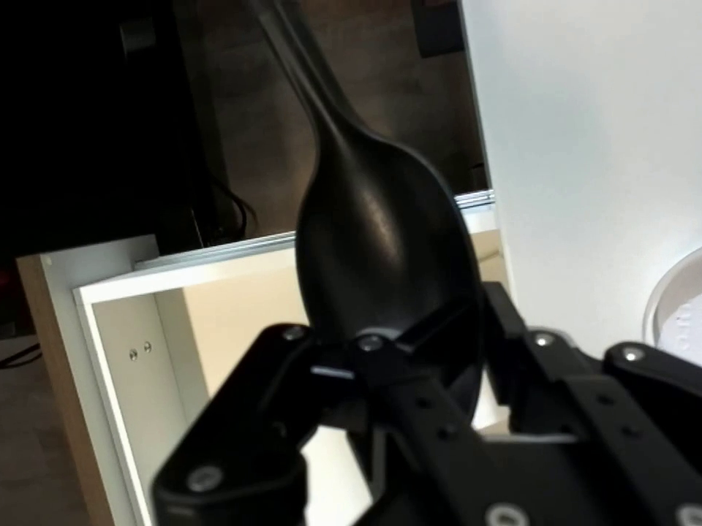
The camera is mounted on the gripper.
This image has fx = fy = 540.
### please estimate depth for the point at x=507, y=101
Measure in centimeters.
28 cm.

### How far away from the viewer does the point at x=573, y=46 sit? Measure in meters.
0.27 m.

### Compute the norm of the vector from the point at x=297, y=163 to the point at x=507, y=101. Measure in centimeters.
95 cm.

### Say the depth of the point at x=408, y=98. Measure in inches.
45 in.

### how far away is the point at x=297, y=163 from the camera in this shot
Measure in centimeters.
119 cm.

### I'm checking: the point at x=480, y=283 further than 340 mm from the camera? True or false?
False.

